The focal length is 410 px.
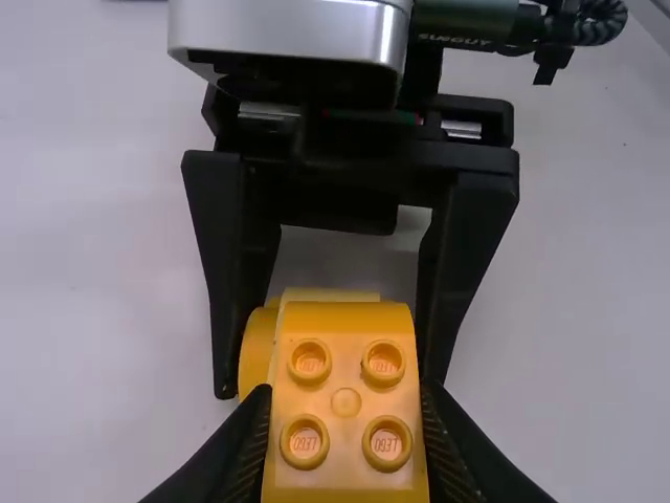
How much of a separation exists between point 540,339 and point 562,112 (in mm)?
173

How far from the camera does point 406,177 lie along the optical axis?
0.12 meters

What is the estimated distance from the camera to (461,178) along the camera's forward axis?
11.7 cm

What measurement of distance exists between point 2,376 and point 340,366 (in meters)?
0.15

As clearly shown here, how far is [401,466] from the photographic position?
7.8cm

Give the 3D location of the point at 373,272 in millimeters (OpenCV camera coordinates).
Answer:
(13, 8, 185)

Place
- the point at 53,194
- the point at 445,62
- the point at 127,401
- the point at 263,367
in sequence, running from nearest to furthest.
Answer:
the point at 263,367 → the point at 127,401 → the point at 53,194 → the point at 445,62

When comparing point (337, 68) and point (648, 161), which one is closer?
point (337, 68)

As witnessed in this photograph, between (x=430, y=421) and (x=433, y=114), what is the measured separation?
9.1 centimetres

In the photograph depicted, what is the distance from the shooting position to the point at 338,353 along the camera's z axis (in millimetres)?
91

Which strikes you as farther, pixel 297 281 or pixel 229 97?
pixel 297 281

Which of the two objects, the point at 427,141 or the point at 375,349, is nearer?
the point at 375,349

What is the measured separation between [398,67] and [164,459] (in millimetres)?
140

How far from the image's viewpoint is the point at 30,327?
0.17 metres

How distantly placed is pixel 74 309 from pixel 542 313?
7.81 inches

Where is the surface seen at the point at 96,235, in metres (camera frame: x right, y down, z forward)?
(-0.121, -0.010, 0.198)

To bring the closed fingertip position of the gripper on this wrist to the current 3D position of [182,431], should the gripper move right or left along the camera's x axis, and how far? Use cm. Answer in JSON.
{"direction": "left", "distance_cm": 5.7}

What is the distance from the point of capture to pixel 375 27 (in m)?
0.07

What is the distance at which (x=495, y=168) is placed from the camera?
0.12m

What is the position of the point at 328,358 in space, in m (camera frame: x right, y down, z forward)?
(-0.003, 0.022, 0.088)

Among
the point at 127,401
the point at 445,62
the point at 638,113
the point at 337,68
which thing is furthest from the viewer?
the point at 445,62

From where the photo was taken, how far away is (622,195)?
0.22 meters

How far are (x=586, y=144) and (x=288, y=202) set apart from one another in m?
0.19

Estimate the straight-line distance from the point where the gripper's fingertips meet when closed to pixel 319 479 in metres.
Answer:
0.02

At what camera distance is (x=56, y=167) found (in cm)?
22.9

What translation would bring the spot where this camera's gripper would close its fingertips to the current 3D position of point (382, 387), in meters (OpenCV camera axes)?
(0.008, -0.007, -0.008)

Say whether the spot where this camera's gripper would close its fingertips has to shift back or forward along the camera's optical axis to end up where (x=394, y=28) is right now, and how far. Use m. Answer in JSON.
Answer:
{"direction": "back", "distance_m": 0.023}
